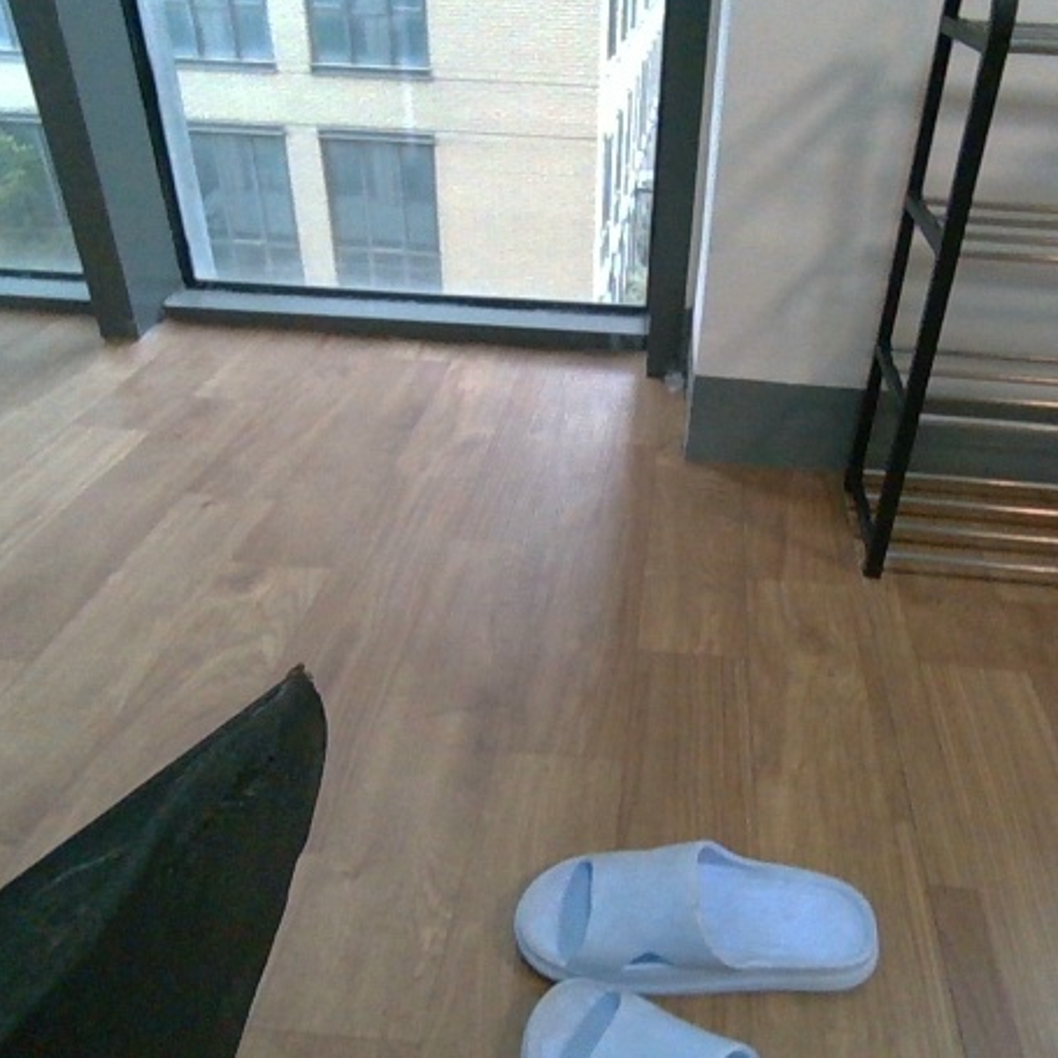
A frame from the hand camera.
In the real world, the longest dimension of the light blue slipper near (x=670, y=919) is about 0.23 m.
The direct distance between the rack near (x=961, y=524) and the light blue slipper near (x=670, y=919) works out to 0.63 m.
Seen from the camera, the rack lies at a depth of 1.04 m.
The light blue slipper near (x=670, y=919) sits 0.58 m from the camera.
